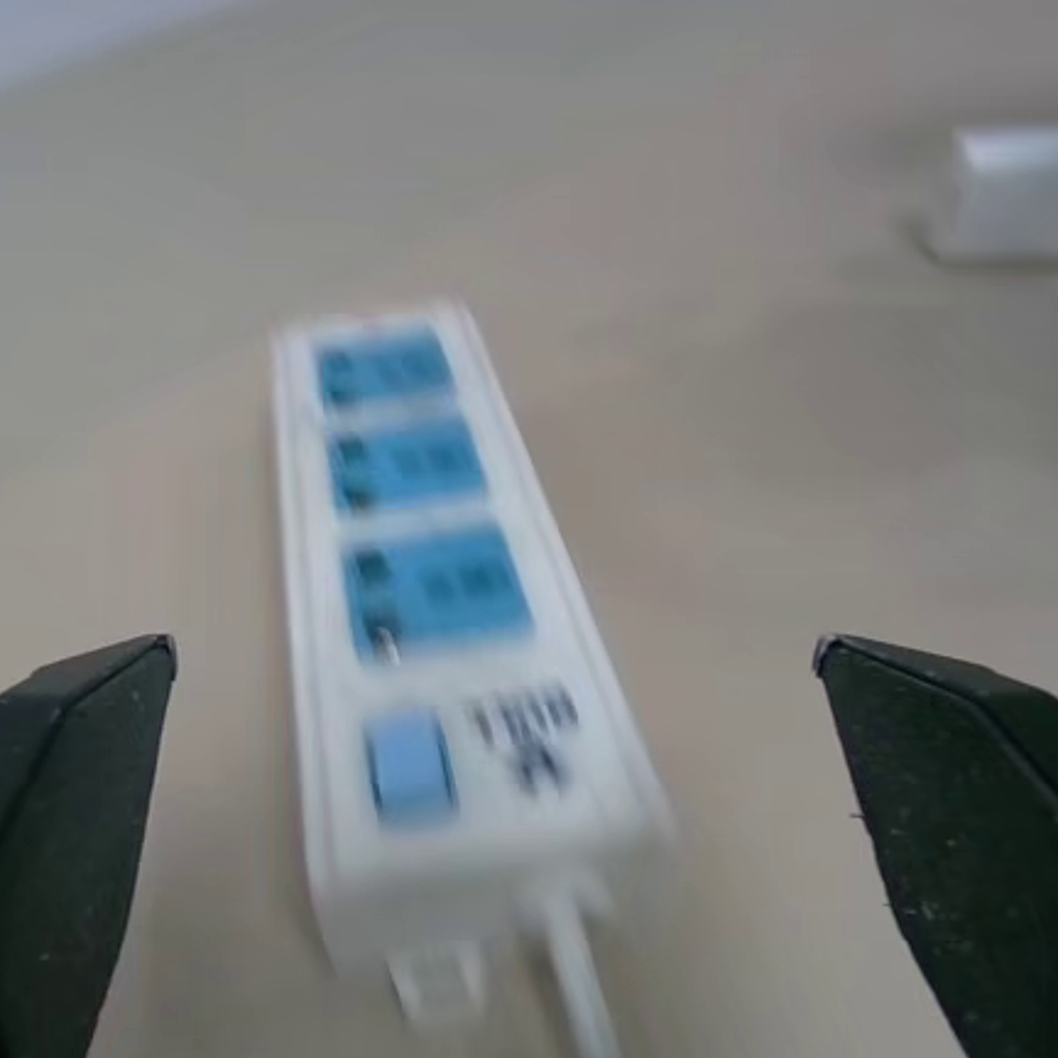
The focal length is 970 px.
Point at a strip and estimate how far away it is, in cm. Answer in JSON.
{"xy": [449, 645], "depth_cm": 16.9}
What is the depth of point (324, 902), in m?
0.141
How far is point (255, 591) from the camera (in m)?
0.242
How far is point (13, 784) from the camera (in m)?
0.068
